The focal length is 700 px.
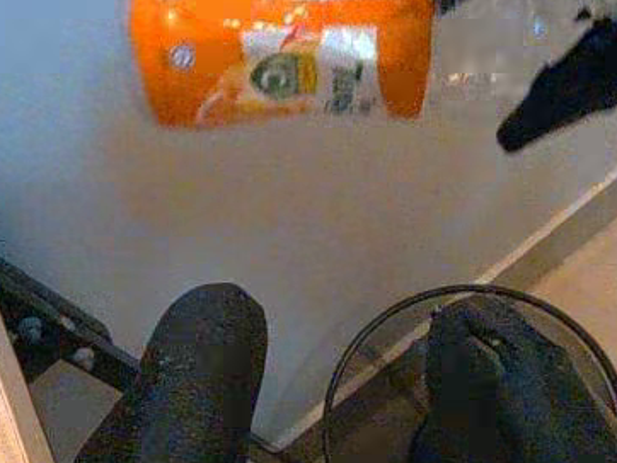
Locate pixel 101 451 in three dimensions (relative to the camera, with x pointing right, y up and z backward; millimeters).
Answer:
(-20, -21, -66)

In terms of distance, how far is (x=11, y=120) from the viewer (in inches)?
15.41

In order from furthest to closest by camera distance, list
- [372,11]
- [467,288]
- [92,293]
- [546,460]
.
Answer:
1. [467,288]
2. [92,293]
3. [372,11]
4. [546,460]

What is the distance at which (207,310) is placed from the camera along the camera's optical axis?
91mm

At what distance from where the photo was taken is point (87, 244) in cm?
47.5

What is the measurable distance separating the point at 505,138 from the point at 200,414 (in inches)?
8.36

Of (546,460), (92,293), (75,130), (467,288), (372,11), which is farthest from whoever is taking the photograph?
(467,288)

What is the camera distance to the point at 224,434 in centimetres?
6.9

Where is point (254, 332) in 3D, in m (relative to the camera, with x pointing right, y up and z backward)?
(-0.007, -0.014, -0.094)

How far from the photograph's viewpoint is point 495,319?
8.7cm

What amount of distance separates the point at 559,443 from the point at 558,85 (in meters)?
0.193

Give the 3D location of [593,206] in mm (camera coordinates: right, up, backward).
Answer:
(362, 30, -896)

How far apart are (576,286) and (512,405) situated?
890 mm

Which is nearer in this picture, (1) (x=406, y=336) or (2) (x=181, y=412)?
(2) (x=181, y=412)

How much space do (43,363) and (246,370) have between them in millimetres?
380

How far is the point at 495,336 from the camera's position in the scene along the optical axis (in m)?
0.083

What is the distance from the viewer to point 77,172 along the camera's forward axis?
1.433 ft

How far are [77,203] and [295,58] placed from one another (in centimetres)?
25.8

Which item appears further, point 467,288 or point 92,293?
point 467,288

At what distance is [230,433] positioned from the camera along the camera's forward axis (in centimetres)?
7.1

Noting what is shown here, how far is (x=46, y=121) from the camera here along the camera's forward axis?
0.405m

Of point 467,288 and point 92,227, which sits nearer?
point 92,227
